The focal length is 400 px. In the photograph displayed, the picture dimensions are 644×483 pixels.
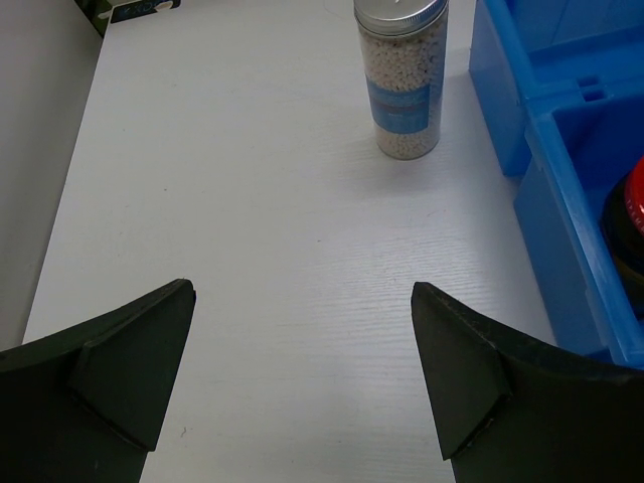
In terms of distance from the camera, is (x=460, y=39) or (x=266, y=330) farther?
(x=460, y=39)

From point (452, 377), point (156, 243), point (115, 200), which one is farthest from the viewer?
point (115, 200)

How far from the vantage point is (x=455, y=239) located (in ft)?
1.072

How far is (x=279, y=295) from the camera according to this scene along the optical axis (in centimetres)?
34.5

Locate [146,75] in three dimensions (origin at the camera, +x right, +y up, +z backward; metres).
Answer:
(-0.213, 0.215, -0.497)

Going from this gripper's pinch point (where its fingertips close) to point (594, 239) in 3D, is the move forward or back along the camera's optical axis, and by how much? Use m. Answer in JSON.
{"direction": "forward", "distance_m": 0.047}

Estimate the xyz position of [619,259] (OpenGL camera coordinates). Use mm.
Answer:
(156, -7, -200)

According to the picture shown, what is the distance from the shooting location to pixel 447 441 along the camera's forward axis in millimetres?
108

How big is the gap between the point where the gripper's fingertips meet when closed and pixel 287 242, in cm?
21.5

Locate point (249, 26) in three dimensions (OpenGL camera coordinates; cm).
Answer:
(-8.1, 27.1, -48.7)

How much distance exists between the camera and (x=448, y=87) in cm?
38.4

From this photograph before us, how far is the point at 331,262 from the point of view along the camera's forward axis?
345mm

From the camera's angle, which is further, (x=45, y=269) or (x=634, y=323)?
(x=45, y=269)

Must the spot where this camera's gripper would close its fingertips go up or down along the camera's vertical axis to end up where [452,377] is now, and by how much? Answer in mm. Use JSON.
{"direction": "down", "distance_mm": 18}

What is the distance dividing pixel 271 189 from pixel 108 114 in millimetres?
260

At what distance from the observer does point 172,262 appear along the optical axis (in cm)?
38.4

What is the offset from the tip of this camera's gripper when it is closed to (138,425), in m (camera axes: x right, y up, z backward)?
(-0.043, -0.032, 0.043)

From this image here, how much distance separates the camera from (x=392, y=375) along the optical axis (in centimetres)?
29.9

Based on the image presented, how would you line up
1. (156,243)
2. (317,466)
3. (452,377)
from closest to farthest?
(452,377)
(317,466)
(156,243)

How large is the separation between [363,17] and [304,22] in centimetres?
25.7

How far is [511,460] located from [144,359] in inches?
3.66

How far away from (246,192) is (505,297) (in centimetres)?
25.1

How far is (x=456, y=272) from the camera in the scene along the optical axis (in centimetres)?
31.7

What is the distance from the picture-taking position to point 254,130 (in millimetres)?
421

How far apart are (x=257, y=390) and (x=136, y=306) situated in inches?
9.01

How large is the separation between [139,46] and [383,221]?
42.2 cm

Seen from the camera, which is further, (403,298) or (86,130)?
(86,130)
